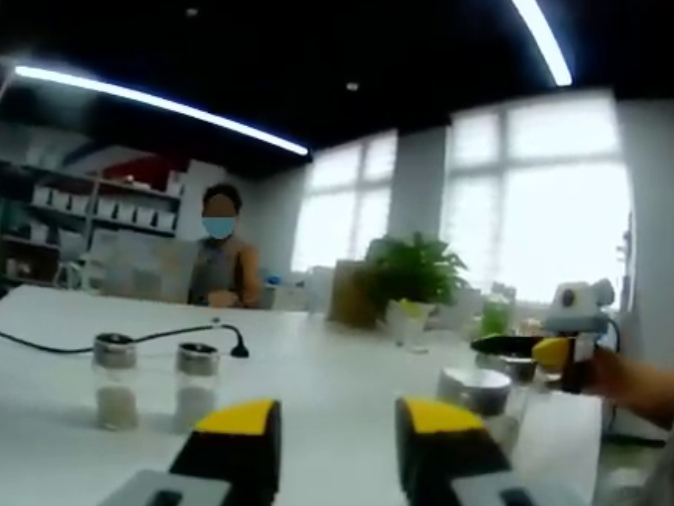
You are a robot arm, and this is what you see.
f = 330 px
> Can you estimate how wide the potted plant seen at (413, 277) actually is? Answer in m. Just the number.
0.342
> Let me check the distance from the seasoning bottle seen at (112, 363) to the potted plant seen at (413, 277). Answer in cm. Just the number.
99.0
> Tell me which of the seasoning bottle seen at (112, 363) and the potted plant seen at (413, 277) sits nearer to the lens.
seasoning bottle
